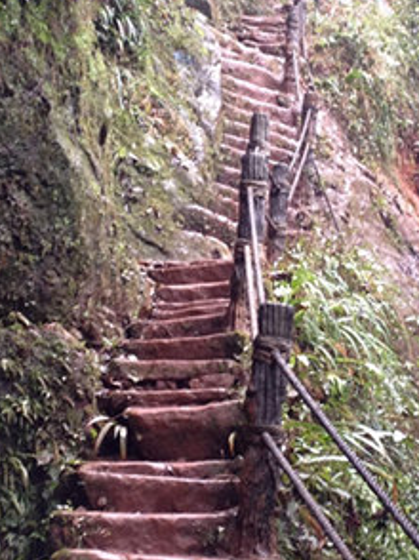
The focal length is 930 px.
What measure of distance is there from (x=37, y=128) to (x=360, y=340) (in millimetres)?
2634

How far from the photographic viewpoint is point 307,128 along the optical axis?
9143 millimetres

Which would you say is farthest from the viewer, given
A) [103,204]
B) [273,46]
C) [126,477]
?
[273,46]

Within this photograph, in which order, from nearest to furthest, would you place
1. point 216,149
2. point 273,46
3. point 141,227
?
point 141,227
point 216,149
point 273,46

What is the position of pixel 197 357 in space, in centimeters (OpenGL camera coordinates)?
(-7, -45, -552)

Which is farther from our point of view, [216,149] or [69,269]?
[216,149]

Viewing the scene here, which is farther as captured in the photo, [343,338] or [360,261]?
[360,261]

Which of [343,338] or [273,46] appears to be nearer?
[343,338]

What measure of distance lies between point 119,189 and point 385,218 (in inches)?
158

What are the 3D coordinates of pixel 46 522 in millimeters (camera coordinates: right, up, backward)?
(-748, -1119, -4386)

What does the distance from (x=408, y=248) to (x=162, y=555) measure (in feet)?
21.2

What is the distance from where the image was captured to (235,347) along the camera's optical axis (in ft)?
17.4

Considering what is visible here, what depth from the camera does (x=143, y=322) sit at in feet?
19.4

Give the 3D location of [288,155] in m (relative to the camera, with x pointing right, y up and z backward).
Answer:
(0.80, 1.25, -9.26)

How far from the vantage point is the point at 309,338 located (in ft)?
19.4

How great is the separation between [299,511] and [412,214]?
723 centimetres

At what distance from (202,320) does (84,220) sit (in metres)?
0.99

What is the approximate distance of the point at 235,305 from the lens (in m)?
5.49

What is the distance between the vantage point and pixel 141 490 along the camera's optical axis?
4545 millimetres

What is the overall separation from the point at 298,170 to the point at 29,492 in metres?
5.12

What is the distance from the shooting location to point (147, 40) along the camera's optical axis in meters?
8.16

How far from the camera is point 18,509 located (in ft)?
14.4

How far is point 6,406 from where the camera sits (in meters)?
4.51
